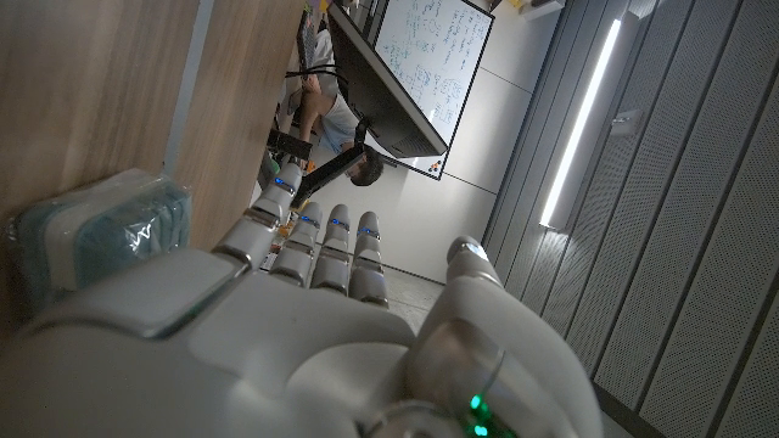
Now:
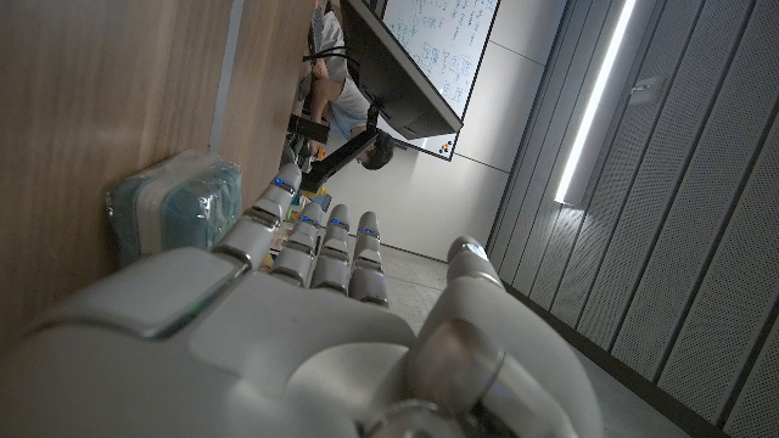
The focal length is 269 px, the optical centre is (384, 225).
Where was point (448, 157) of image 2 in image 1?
[437, 176]
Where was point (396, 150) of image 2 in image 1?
[386, 167]
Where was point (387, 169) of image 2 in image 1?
[376, 186]
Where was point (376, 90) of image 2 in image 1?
[364, 108]
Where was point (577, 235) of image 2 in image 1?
[561, 259]
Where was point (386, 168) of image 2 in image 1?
[375, 185]
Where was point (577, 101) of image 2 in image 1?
[562, 129]
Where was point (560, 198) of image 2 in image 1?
[545, 222]
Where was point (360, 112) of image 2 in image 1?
[350, 128]
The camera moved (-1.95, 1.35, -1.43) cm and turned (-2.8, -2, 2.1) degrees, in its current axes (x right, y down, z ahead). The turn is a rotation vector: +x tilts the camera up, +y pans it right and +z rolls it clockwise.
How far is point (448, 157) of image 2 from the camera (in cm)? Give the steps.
Match in image 1: (437, 176)
Lens distortion: small
With the camera's turn undone = (437, 176) rotated by (2.8, 2, -2.1) degrees = (445, 160)
Shift in x = 445 - 448 = -3 px, too small to triangulate
Depth by eye ≈ 199.5 cm
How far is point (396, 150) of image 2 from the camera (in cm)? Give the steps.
Match in image 1: (386, 167)
Lens distortion: small
With the camera's turn undone = (386, 167) rotated by (2.8, 2, -2.1) degrees = (393, 153)
Shift in x = 393 - 396 = -3 px, too small to triangulate
Depth by eye ≈ 209.4 cm
